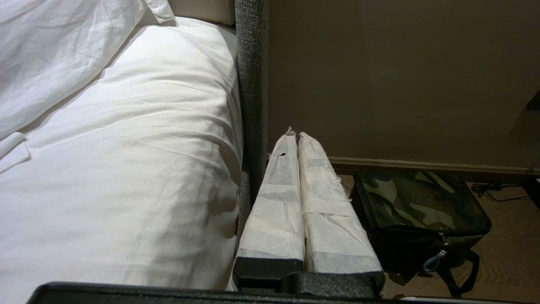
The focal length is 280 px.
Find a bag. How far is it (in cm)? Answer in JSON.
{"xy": [424, 220], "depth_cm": 68.3}
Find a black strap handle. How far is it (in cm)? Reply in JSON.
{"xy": [473, 258], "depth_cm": 65.7}
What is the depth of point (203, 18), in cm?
47.6
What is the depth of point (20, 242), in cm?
19.0
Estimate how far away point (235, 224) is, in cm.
45.1
